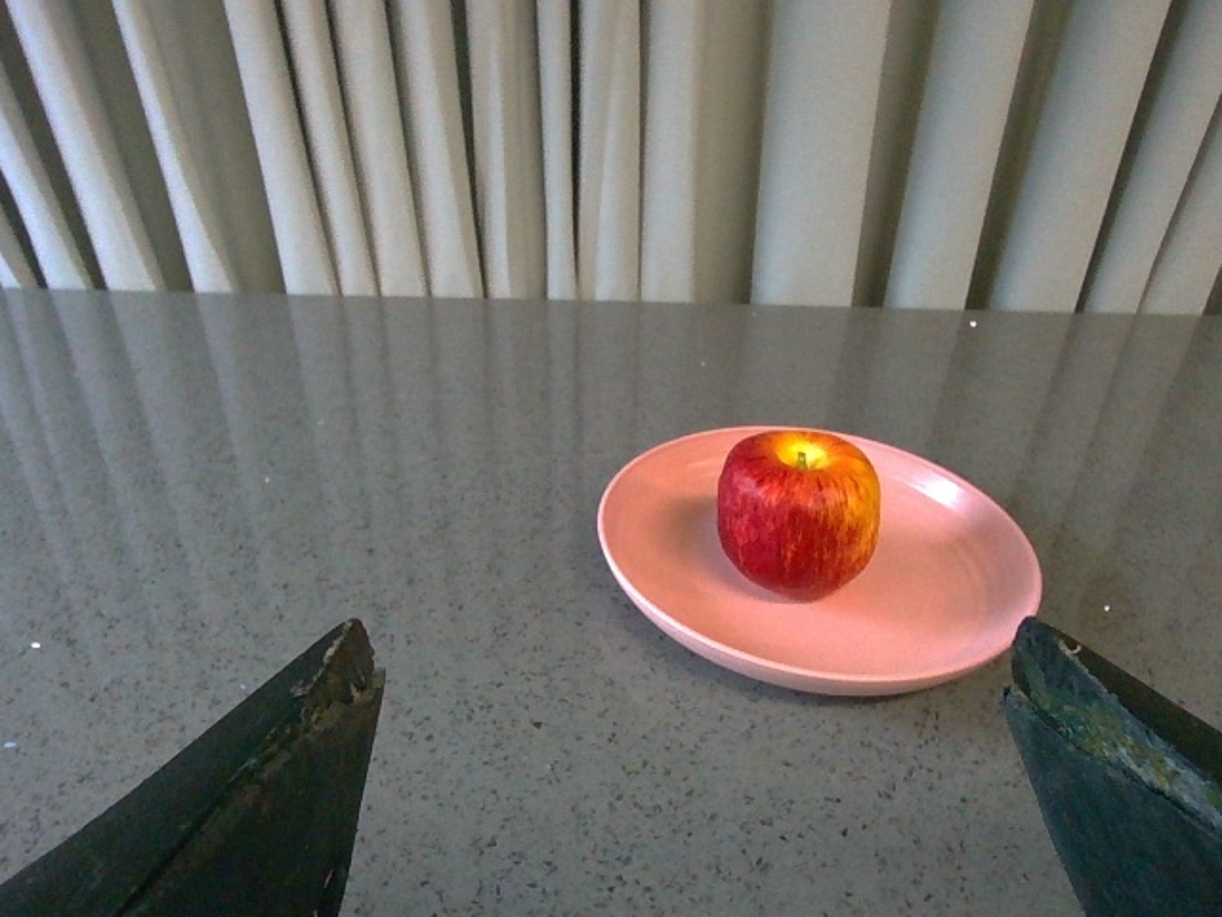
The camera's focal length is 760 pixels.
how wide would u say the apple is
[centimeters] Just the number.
6.7
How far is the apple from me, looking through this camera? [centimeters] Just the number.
30.2
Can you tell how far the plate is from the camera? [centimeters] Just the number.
33.5
